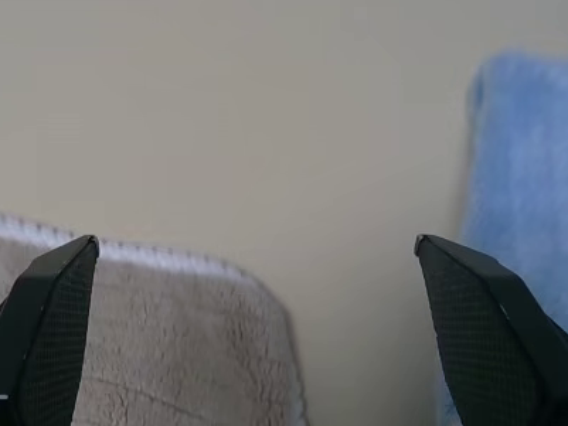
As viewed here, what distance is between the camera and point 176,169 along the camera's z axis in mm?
227

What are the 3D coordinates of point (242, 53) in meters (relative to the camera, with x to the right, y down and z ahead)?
(-0.019, -0.072, 0.252)

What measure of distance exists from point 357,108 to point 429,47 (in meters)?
0.05

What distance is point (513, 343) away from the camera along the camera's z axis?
9.2cm

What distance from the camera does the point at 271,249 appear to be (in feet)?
0.72

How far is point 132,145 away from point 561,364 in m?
0.18

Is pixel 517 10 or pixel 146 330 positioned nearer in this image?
pixel 146 330

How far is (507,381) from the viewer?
0.09m

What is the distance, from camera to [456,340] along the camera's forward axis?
0.11m

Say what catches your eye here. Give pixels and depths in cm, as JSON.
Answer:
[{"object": "blue cloth", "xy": [565, 224], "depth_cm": 20.7}]

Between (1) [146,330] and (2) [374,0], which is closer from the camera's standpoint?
(1) [146,330]

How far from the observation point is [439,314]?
121mm

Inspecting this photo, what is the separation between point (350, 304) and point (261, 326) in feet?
0.12

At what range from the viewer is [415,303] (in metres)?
0.22

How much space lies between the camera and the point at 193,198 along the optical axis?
0.22m

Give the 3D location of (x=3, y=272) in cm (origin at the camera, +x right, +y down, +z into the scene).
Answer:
(-10.4, 2.2, 19.6)

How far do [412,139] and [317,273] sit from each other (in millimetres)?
74
